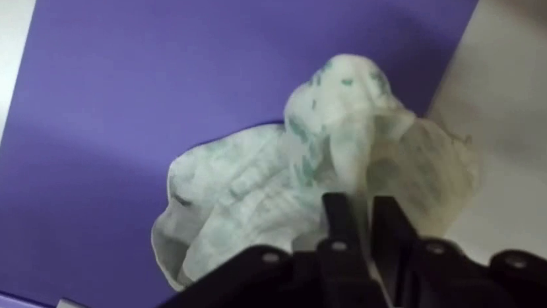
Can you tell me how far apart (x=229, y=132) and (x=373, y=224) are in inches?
6.91

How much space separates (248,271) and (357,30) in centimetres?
23.5

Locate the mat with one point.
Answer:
(147, 51)

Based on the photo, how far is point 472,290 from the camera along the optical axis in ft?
0.33

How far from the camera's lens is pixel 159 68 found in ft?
1.04

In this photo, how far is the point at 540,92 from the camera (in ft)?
1.07

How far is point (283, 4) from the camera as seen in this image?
30.9 centimetres

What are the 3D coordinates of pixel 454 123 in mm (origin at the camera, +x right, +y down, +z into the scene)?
(123, -20, 329)

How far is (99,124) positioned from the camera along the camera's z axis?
323 mm

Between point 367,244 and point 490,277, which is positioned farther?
point 367,244

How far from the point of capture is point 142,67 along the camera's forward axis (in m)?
0.32

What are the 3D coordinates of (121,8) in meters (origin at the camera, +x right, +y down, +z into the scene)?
(-0.095, -0.091, 0.307)

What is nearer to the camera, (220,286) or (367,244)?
(220,286)

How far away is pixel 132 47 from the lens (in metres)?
0.31

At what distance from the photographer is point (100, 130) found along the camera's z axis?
1.063ft

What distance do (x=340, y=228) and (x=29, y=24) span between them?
10.31 inches

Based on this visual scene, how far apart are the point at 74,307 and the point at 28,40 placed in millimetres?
188

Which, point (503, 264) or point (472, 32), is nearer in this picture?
point (503, 264)

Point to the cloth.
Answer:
(251, 188)
